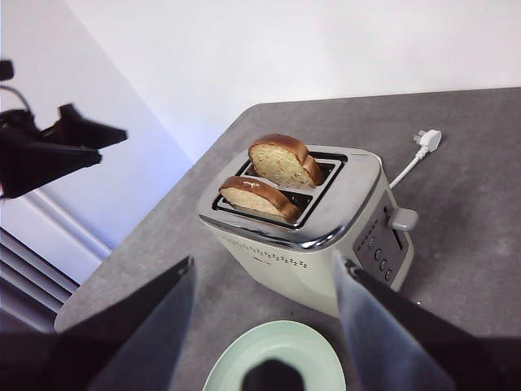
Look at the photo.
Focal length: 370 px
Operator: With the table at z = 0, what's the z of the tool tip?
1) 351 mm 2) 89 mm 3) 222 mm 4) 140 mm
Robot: 1
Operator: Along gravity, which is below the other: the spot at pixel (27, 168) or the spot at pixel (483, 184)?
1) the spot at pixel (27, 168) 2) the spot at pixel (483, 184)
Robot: 2
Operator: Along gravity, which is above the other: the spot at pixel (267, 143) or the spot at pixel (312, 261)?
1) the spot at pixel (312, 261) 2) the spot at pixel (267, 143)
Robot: 2
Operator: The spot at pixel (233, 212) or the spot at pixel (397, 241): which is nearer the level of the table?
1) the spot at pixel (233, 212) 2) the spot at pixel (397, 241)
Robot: 2
